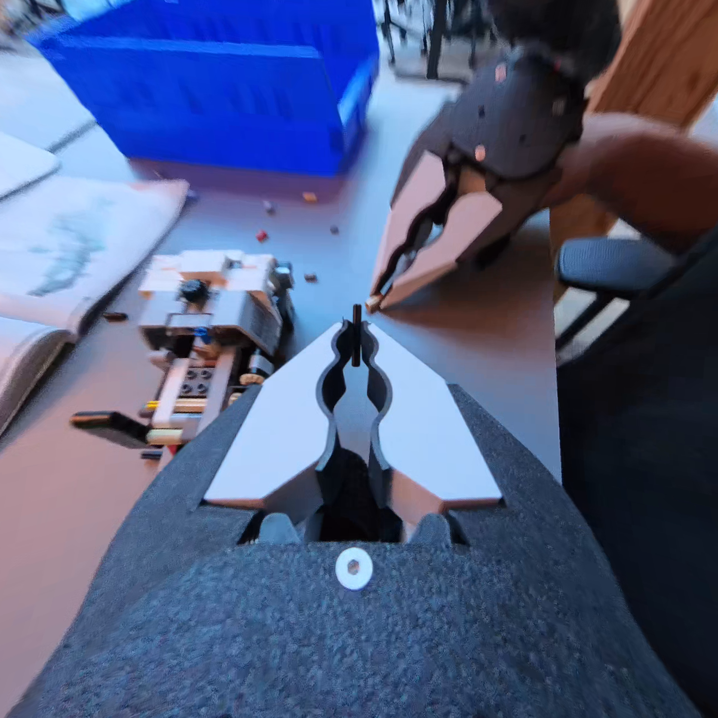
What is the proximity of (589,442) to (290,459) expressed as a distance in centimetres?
20.1

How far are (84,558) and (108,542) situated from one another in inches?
0.47

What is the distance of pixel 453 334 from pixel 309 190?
22.7 cm

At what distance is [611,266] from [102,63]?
53.1cm

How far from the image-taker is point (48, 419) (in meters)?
0.198

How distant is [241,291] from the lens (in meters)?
0.166

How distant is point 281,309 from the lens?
0.201 m

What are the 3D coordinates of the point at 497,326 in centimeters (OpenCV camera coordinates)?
(10.5, -2.5, 22.8)

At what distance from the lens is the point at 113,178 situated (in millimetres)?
345

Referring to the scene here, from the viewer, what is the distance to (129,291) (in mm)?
255

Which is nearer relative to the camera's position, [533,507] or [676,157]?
[533,507]

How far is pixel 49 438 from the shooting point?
0.628 ft

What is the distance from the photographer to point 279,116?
11.35 inches

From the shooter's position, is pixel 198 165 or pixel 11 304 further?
pixel 198 165

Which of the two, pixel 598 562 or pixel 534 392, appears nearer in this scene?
pixel 598 562

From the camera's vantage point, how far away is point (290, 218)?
30.0 cm

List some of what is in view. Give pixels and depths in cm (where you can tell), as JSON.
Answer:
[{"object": "black axle", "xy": [356, 336]}, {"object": "half-built truck", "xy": [217, 311], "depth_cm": 15.9}, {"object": "blue bin", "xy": [217, 89], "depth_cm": 27.7}, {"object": "grey table", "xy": [466, 349], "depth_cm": 21.9}, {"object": "open instruction book", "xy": [70, 241], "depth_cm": 28.4}]

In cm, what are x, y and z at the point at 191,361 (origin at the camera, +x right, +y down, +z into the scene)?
(-9.1, 0.1, 16.4)
